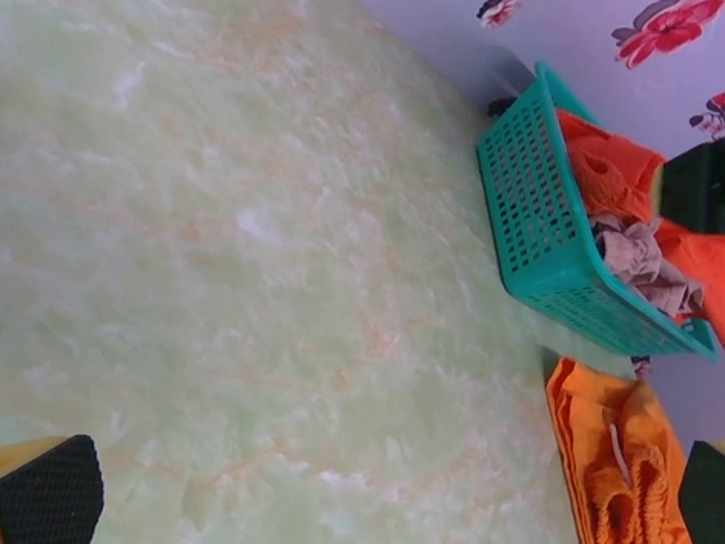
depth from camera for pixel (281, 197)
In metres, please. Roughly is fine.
0.39 m
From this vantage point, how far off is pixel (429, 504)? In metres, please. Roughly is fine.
0.38 m
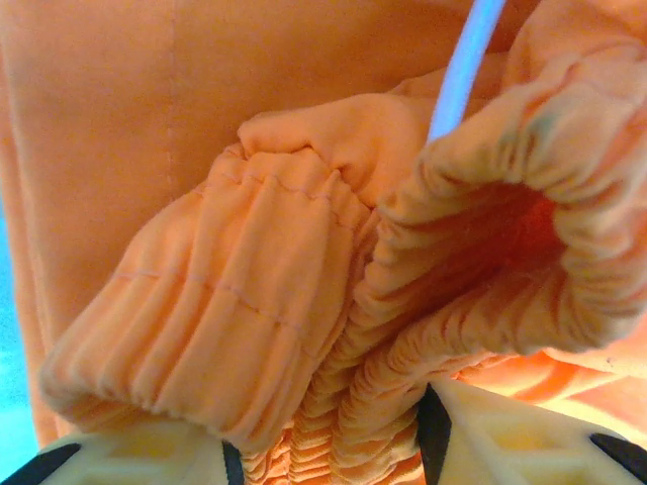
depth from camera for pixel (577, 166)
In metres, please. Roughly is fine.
0.05 m
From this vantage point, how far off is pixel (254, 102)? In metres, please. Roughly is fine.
0.10 m
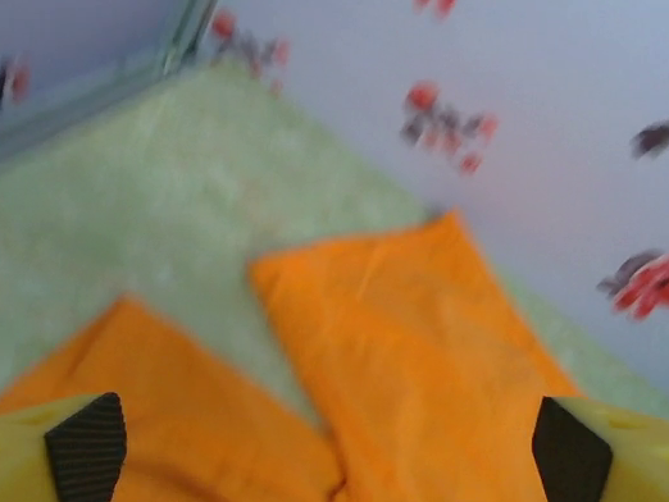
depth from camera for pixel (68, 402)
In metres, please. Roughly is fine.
0.09 m
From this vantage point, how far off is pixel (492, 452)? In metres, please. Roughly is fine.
0.40 m
